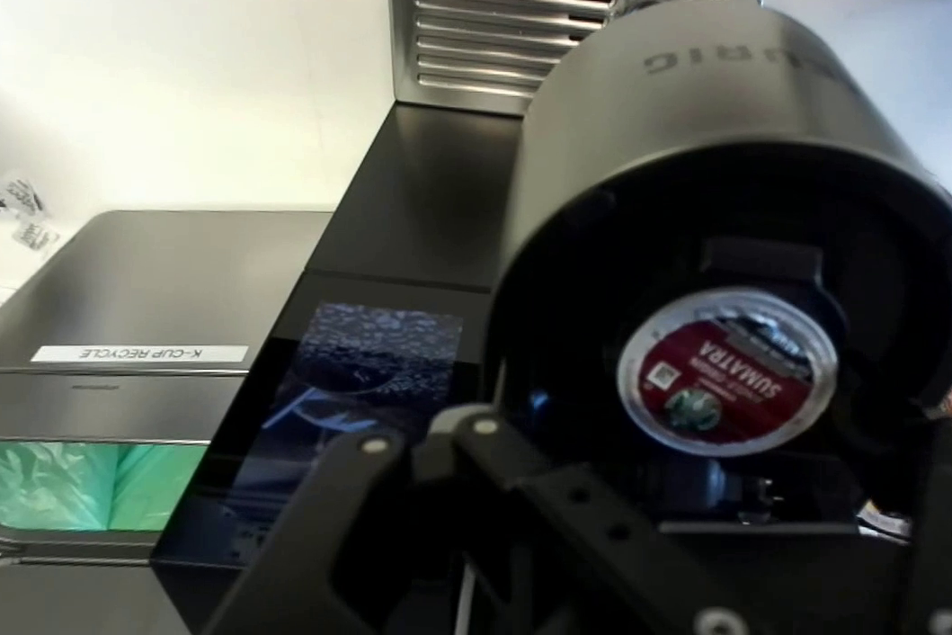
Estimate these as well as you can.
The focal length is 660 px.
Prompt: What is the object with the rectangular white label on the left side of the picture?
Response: It is a metal bin for recycling used K-cups.

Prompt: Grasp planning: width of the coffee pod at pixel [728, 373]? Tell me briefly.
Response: Approximately 5.0 cm.

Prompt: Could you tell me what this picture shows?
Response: A dark gripper is in front of an open Keurig coffee machine holding a Sumatra coffee pod, with a labelled metal recycling bin to the left.

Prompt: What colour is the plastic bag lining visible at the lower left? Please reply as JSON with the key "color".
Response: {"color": "green"}

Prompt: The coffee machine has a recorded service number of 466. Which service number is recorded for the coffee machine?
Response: The coffee machine's recorded service number is 466.

